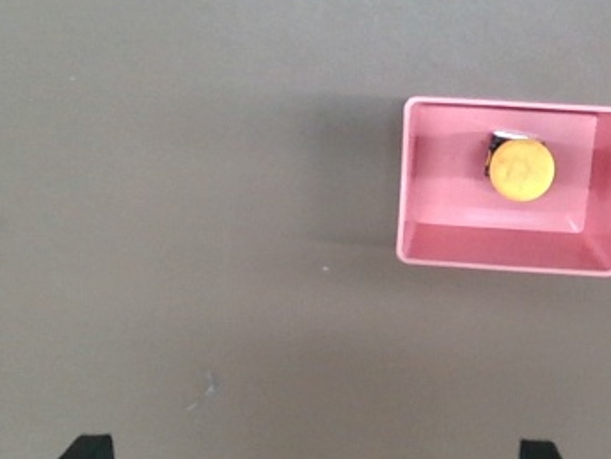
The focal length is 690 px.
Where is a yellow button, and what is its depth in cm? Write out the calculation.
Position in the image: (519, 169)
Edge pixels: (489, 170), (555, 170)
Apparent size = 555 - 489 = 66 px
True size: about 3.9 cm
Depth = focal length * true size / apparent size = 690 * 3.9 / 66 = 40.8 cm
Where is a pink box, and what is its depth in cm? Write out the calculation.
Position in the image: (457, 223)
Edge pixels: (513, 269), (522, 104)
Apparent size = sqrt((522 - 513)^2 + (269 - 104)^2) = 165 px
True size: about 11.8 cm
Depth = focal length * true size / apparent size = 690 * 11.8 / 165 = 49.3 cm
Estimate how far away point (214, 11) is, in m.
0.493
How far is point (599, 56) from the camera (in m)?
0.479
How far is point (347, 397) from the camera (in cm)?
55.3
